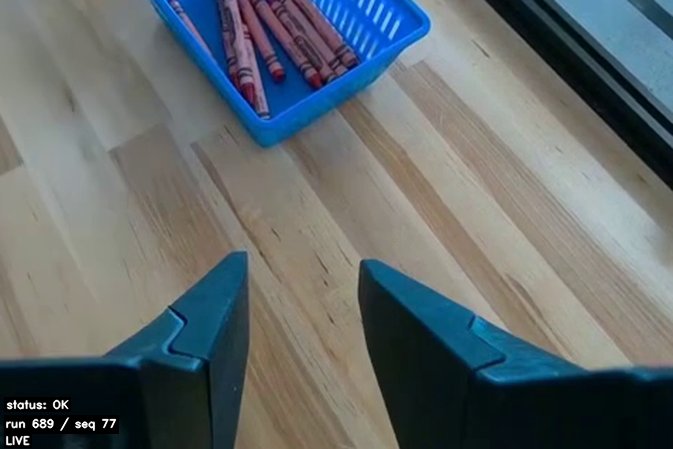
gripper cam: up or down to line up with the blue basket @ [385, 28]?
up
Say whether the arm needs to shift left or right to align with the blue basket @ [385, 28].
right
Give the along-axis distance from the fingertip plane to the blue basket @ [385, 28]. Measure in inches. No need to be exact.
8 inches
